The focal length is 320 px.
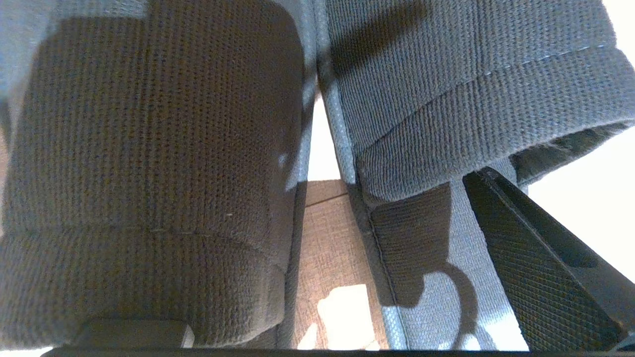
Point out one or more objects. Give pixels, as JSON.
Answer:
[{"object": "slippers", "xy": [149, 148]}]

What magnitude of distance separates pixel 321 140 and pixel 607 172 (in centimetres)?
18.9

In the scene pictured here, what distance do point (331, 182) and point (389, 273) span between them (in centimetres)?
5.1

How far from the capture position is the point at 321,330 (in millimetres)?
155

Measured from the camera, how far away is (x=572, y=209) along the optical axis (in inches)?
7.55

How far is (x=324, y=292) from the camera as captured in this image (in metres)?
0.153

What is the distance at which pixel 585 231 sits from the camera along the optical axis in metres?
0.196

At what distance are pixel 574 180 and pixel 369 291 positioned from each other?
14.5cm

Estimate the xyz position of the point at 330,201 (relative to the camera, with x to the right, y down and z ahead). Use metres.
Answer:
(0.006, 0.010, 0.145)

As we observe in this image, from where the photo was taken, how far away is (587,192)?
194 millimetres

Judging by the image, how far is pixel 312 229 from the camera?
146 mm

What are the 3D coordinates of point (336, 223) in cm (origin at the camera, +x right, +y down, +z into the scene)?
(0.8, 2.0, 14.8)

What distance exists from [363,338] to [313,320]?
29 mm

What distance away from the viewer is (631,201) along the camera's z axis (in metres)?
0.204

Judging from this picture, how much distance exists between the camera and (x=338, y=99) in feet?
0.435
